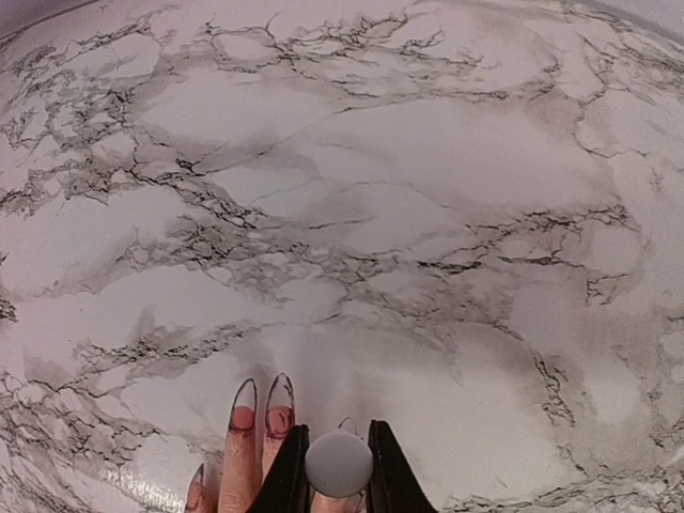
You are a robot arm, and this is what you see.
estimated 3D distance, point (433, 181) to point (476, 350):
0.08 m.
sensor-to-point (97, 210) distance:
0.21 m.
camera depth of point (249, 418):
0.15 m.
